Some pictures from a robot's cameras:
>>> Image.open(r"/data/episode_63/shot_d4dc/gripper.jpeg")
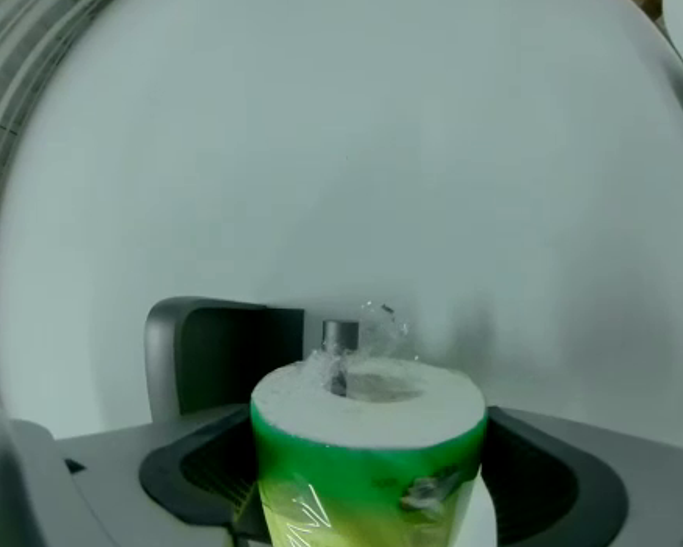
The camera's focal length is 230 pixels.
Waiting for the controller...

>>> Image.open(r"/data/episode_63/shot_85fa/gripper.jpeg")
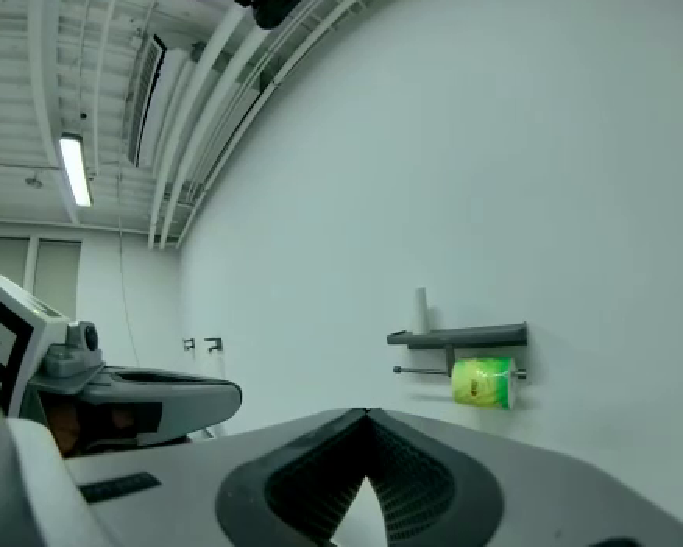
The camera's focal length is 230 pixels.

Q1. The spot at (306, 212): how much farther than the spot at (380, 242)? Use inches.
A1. 11.2

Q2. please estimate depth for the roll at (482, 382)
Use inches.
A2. 13.2

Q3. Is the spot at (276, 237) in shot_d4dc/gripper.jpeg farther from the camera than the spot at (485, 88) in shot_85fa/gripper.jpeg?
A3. No

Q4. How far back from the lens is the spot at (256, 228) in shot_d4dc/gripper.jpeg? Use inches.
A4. 7.5

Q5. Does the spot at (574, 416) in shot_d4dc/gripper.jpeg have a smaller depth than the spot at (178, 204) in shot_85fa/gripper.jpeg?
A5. Yes

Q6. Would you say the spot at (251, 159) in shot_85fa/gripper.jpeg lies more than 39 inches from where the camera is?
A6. Yes

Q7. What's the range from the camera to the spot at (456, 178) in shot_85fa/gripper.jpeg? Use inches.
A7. 20.4

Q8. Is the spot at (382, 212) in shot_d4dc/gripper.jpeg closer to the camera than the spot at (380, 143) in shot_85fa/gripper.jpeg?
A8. Yes

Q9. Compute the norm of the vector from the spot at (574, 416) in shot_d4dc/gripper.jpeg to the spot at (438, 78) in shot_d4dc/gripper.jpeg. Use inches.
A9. 13.3

